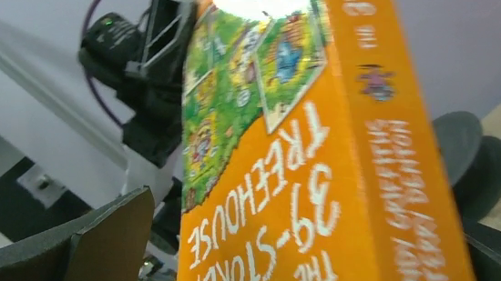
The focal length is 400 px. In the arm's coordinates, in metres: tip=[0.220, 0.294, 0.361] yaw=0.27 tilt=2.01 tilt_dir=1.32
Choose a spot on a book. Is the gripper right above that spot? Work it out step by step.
Book: at (308, 98)
Spot straight below the gripper: (266, 191)
Error right in the image ≈ 0.036 m
Error up in the image ≈ -0.028 m, ignoring height (the point only appears above the landing spot because of the viewpoint)
Image right, in the arm's axes = (cos(yaw), sin(yaw)) = (cos(0.27), sin(0.27)) = (0.964, 0.267)
Image up, in the arm's axes = (-sin(yaw), cos(yaw)) = (-0.267, 0.964)
Move = error right × image right + error up × image up = 0.036 × (0.964, 0.267) + (-0.028) × (-0.267, 0.964) = (0.042, -0.017) m
Goal = tip + move = (0.220, 0.294) + (0.042, -0.017) = (0.262, 0.277) m
Distance to move = √(0.042² + (-0.017)²) = 0.045 m
Lined up (within 0.02 m)? 0.045 ≥ 0.02, so no
